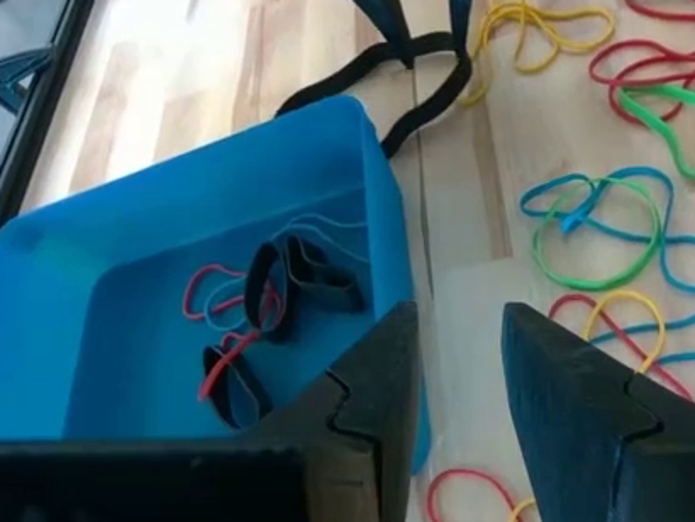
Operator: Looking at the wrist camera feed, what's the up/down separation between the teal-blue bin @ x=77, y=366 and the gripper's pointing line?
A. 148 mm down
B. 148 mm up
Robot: A
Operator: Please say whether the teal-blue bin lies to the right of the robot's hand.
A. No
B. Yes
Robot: A
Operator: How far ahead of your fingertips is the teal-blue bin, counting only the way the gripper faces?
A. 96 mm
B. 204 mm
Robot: B
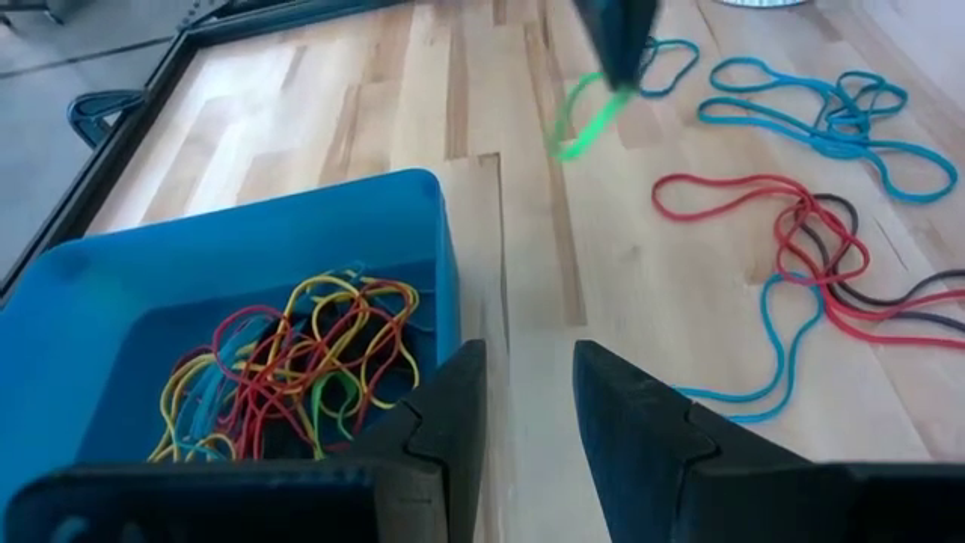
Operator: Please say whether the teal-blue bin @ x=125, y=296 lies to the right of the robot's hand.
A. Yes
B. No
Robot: B
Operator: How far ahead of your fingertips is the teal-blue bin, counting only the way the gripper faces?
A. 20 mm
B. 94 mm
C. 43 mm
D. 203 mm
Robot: D
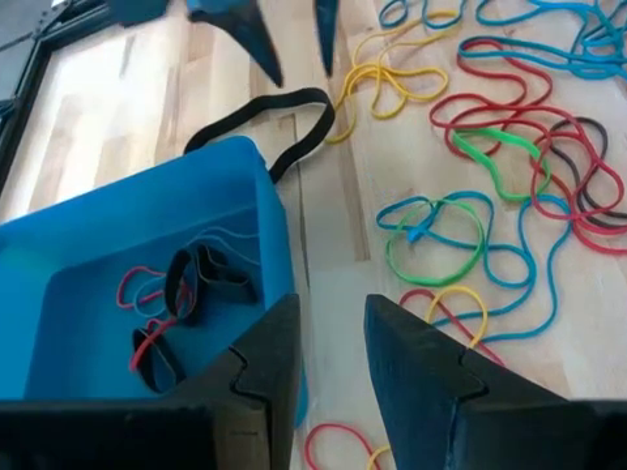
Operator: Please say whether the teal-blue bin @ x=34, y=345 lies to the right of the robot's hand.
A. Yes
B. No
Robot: B
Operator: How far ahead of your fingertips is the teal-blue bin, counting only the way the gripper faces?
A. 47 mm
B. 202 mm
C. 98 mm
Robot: B
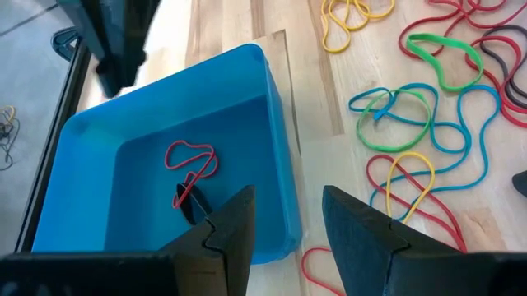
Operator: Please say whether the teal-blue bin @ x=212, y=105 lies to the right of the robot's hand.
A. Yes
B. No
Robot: B
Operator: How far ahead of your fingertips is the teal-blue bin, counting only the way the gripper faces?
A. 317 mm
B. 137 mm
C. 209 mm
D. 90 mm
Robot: C
